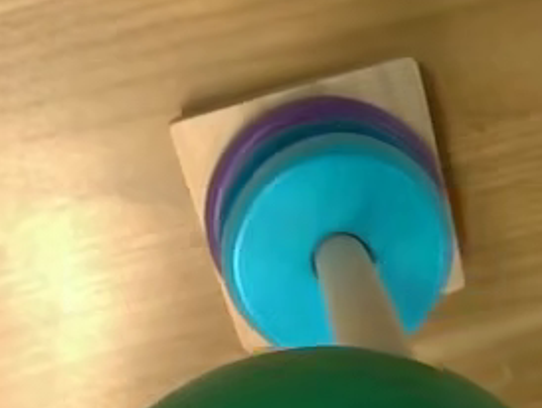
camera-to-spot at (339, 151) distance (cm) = 20.4
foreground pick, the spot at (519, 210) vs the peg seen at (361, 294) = peg seen at (361, 294)
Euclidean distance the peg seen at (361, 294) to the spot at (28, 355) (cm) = 17.3
